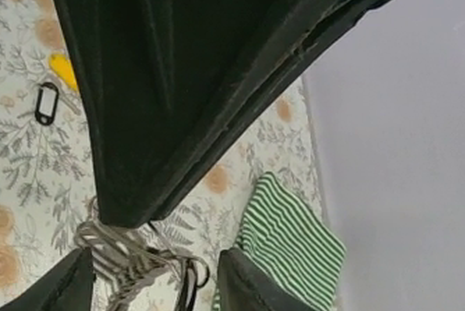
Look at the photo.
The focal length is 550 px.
Operator: How far apart are the jaw tips and the black tag near x=46, y=103?
A) 7.8 inches B) 3.6 inches C) 37.1 inches D) 17.1 inches
Robot: D) 17.1 inches
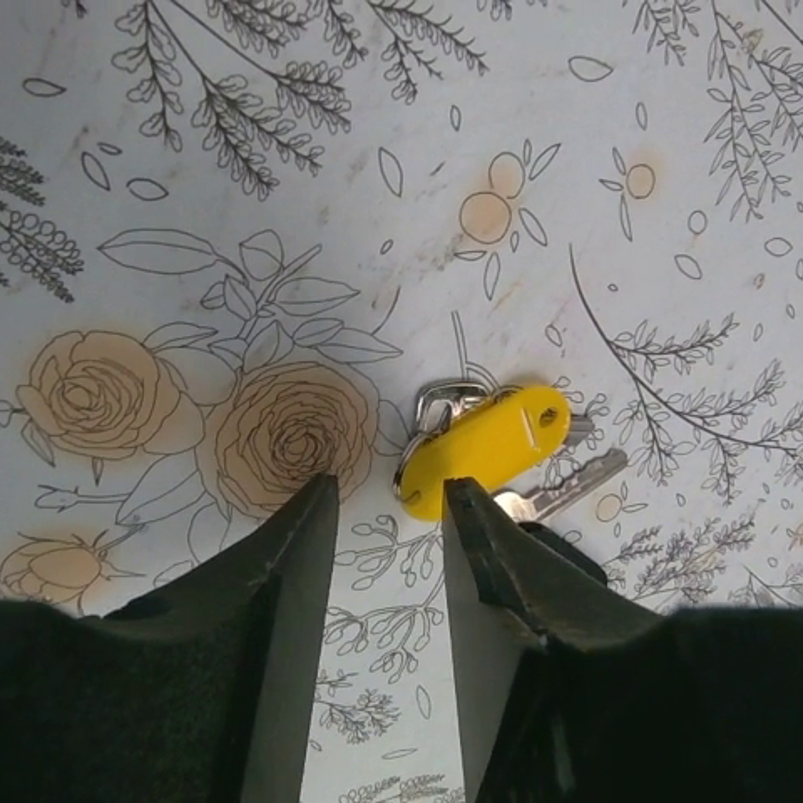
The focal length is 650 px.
Operator: How far apart are the jaw tips and the yellow-tagged key near x=484, y=449?
A) 3.5 inches B) 2.3 inches C) 1.0 inches D) 1.6 inches
Robot: C) 1.0 inches
